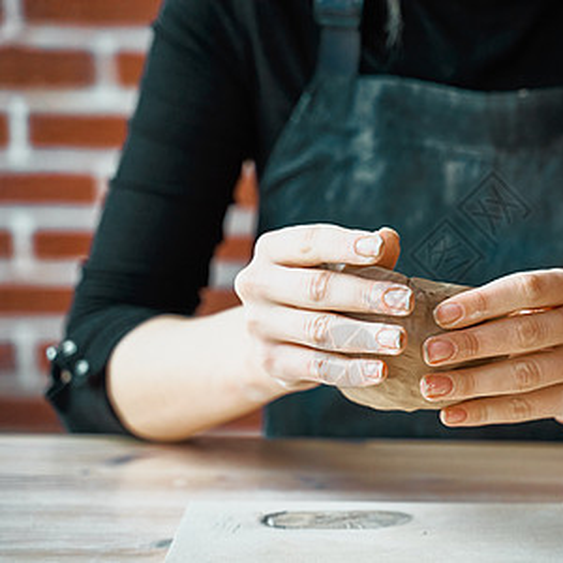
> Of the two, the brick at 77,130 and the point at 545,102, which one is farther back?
the brick at 77,130
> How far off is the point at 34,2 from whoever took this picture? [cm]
279.8 cm
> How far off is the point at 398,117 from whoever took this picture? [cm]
206.2 cm
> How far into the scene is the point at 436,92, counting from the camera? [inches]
81.8 in
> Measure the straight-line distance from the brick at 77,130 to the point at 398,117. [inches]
41.4 in
